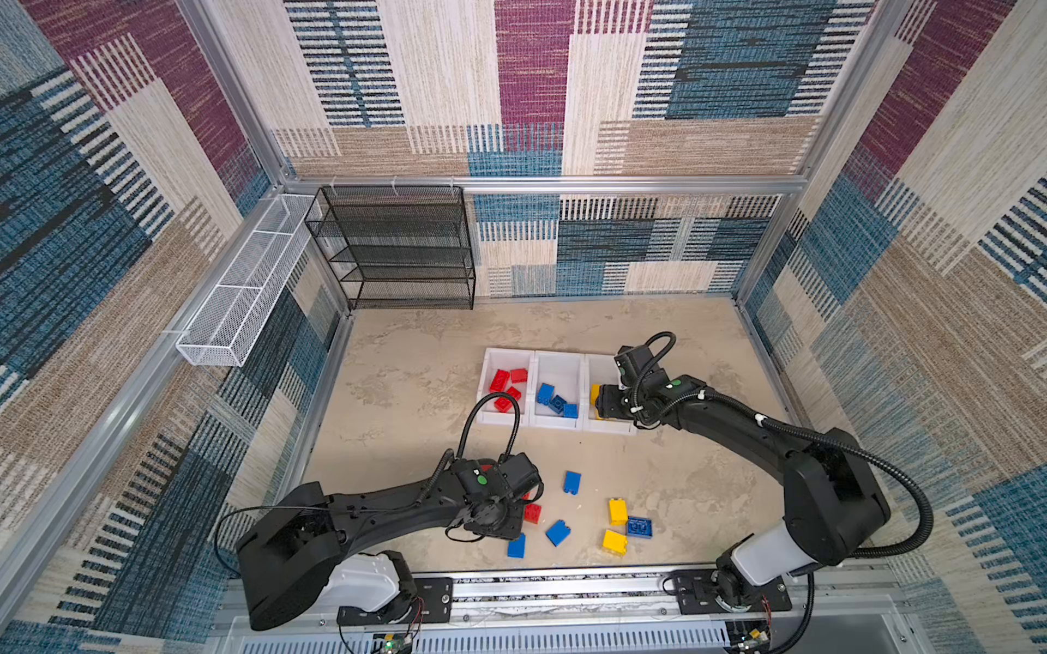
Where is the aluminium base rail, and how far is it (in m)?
(540, 611), 0.742 m
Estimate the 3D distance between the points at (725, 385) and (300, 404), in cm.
106.3
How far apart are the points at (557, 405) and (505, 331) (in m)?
0.287
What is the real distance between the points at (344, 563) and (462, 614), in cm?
30.9
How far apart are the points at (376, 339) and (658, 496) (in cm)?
81.3
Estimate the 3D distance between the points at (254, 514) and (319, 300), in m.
0.544
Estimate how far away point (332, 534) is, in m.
0.430
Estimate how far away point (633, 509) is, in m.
0.853
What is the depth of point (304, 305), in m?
1.057
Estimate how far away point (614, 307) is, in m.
1.214
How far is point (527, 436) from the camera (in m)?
0.946
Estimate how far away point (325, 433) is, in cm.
97.5
